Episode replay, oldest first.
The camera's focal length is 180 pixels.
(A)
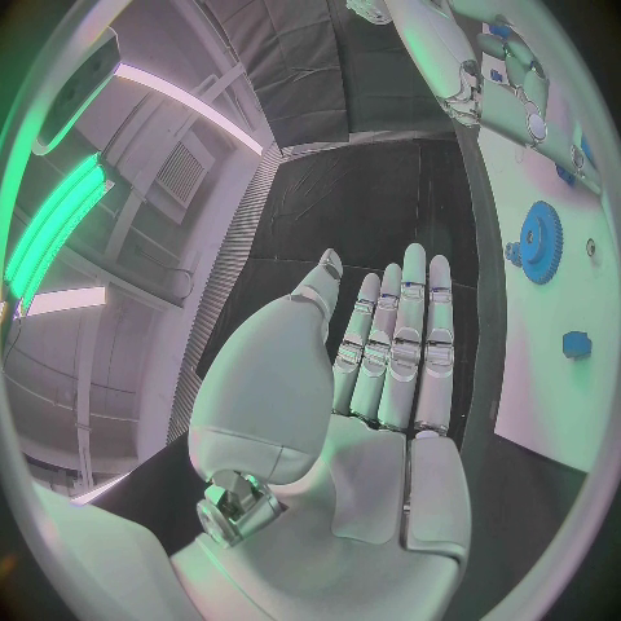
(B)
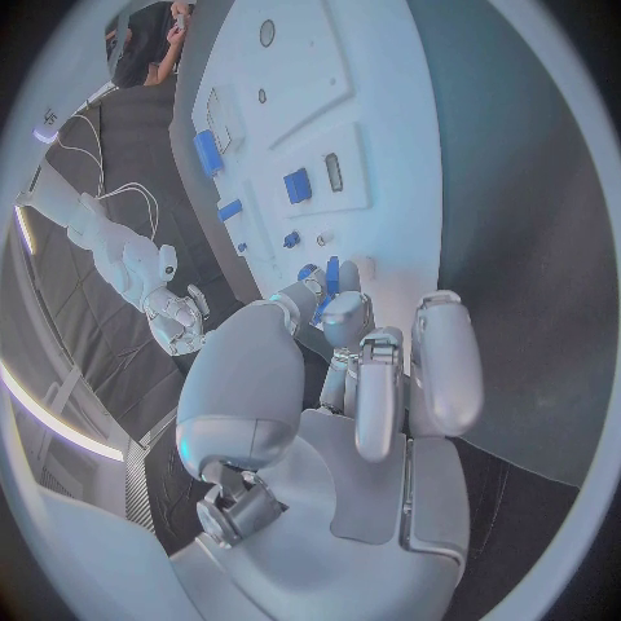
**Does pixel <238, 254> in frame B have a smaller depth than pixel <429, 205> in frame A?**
yes

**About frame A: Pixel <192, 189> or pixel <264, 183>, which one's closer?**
pixel <264, 183>

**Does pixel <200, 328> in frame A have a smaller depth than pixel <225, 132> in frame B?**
no

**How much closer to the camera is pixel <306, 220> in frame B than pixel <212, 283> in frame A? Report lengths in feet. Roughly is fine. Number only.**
4

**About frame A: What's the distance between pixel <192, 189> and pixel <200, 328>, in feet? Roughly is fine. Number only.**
4

